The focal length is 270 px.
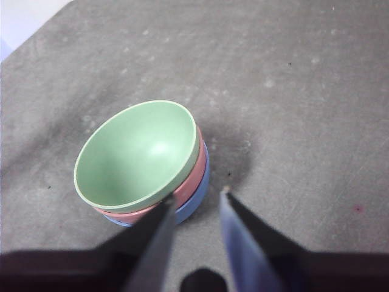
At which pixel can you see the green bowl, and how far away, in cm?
(138, 155), 38.2 cm

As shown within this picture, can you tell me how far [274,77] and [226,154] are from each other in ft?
0.570

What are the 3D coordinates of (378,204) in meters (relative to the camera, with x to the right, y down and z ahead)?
(0.204, 0.068, 0.314)

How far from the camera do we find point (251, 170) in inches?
15.01

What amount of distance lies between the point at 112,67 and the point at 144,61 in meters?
0.076

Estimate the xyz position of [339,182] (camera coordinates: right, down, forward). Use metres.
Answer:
(0.173, 0.047, 0.340)

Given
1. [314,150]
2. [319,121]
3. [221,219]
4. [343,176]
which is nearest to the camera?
[221,219]

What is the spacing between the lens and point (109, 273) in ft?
0.178

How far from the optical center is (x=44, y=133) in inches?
21.37

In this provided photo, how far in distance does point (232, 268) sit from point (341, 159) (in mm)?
301

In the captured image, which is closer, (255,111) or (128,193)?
(128,193)

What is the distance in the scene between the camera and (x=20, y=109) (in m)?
0.612

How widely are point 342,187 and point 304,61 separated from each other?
247 millimetres

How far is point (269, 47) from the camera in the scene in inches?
20.78

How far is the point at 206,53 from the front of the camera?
56.6cm

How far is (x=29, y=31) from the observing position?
2.753 feet

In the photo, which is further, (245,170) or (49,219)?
(49,219)

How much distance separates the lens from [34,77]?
2.239 feet
